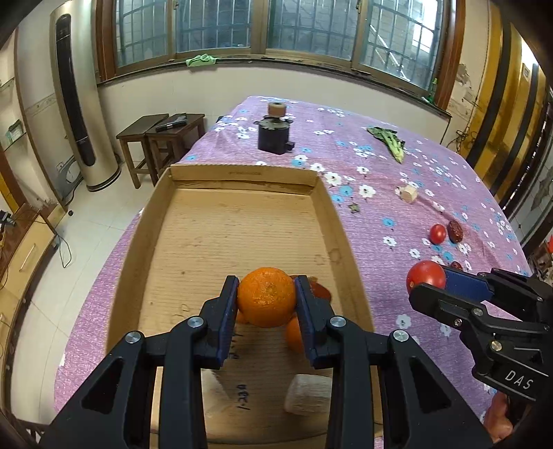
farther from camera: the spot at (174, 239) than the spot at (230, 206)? No.
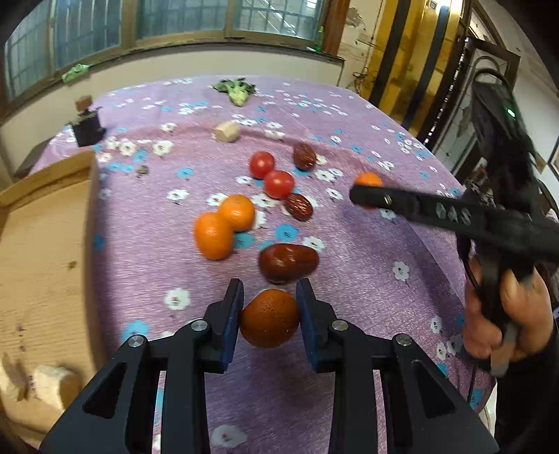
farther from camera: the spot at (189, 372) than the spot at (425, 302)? No.
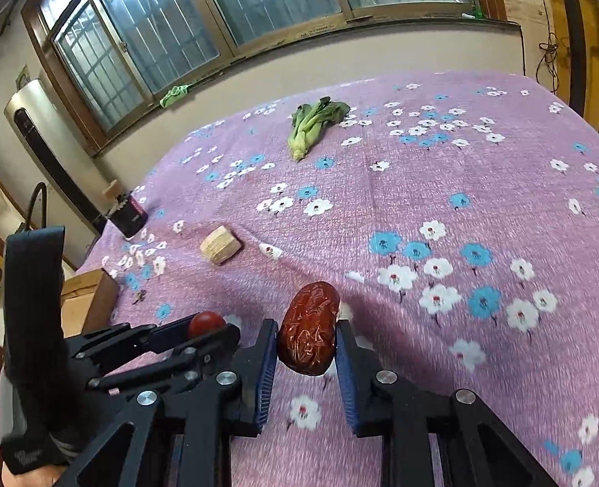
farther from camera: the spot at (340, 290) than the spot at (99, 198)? No.
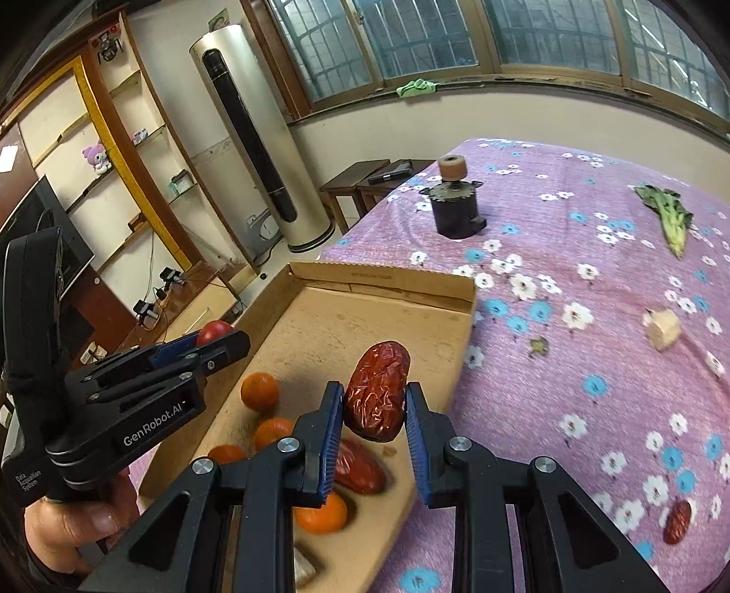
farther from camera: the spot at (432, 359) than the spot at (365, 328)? No.
